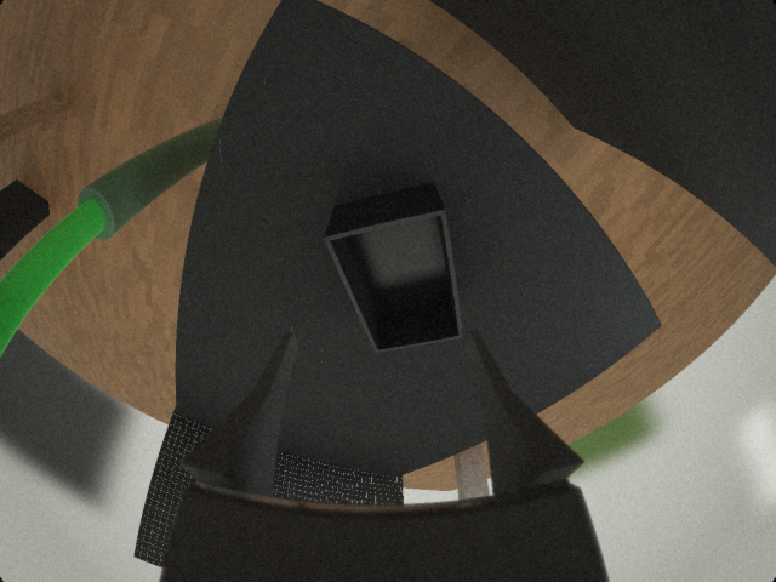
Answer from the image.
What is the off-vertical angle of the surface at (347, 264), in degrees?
1

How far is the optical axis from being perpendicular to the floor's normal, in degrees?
49

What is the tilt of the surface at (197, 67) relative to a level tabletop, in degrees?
0

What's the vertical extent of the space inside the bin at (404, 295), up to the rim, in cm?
6

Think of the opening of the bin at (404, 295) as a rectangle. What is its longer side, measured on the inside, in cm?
16

